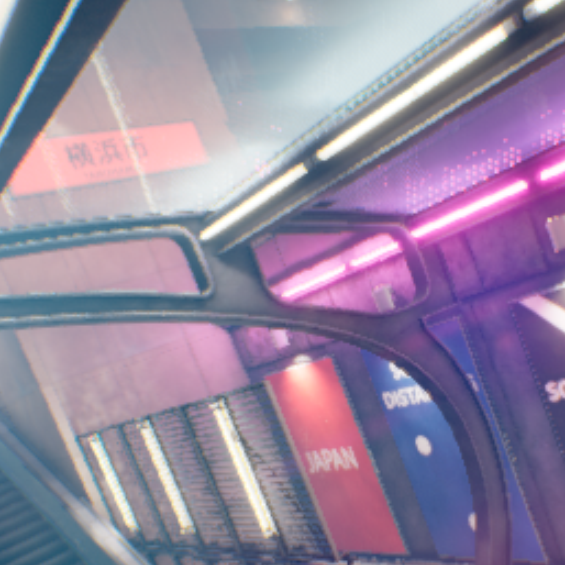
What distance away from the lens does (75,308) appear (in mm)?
7337

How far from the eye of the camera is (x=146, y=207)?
54.4ft

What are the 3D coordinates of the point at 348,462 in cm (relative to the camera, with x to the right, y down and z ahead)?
(141, 378, 1423)

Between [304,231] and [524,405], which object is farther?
[524,405]

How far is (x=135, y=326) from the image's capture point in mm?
15675

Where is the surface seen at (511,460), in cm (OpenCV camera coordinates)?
(372, 290, 1070)

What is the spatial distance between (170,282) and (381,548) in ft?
24.4

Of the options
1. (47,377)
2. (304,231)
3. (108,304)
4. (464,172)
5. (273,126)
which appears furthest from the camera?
(273,126)

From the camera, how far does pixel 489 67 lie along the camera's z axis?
498 cm

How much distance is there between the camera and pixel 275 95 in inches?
915

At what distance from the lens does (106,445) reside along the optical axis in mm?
13307

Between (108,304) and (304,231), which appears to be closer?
(108,304)

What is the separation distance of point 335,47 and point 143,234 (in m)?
17.4

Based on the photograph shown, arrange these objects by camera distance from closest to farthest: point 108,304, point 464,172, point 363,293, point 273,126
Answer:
point 108,304
point 464,172
point 363,293
point 273,126

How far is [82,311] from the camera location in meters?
7.36

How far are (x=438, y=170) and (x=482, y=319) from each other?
2.36 m

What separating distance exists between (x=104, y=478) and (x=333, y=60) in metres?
14.9

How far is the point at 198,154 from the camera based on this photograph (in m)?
17.5

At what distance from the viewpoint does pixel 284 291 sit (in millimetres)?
14289

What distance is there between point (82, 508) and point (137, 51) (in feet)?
33.4

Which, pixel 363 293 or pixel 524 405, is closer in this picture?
pixel 524 405

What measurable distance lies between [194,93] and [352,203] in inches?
282

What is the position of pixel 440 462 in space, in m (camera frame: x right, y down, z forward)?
(2.85, 3.24, 11.99)
